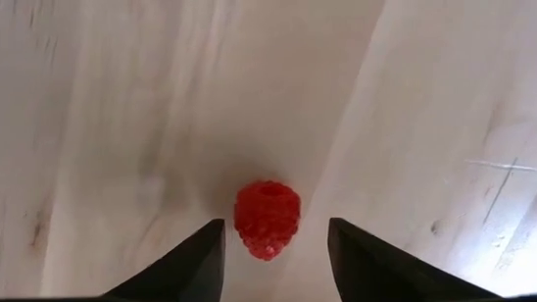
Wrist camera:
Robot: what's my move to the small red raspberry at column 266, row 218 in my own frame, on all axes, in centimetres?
0.6 cm to the left; 0.5 cm up; 0.0 cm forward
